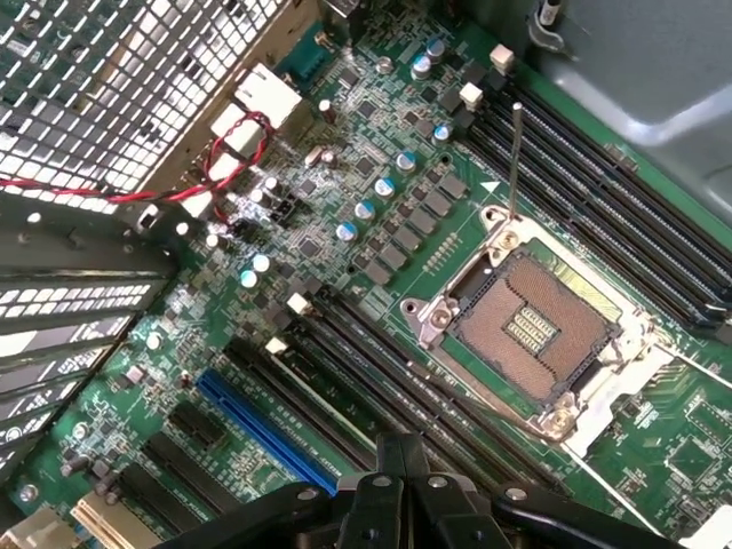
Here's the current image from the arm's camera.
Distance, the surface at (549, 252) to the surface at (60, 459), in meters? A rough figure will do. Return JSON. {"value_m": 0.26}
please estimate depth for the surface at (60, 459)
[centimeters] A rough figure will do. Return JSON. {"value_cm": 22}
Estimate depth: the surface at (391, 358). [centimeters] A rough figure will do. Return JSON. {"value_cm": 21}
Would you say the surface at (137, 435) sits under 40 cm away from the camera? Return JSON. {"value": true}
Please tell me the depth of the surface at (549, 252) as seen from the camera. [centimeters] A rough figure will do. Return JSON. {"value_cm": 20}
